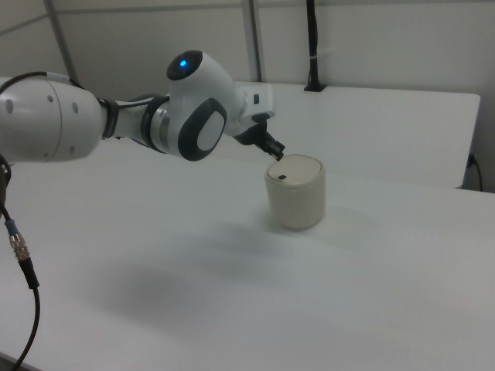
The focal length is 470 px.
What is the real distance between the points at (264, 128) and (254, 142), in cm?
3.4
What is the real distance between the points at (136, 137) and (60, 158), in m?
0.231
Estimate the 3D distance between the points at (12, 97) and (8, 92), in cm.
0.8
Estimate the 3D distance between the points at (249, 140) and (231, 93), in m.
0.127
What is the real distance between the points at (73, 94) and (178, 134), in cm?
19.9
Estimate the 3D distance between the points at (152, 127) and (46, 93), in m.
0.239
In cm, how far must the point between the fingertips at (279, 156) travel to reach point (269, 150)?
6.3
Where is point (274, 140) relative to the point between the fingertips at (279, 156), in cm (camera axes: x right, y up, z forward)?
-1.6, 3.0, -6.4
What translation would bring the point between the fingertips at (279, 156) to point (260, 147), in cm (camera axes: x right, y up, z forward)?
-4.6, 1.4, -8.6
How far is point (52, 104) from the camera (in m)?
0.586
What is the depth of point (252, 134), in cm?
91.4
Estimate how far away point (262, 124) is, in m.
0.923
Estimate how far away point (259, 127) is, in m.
0.918
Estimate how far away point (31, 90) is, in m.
0.575
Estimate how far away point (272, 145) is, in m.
0.952
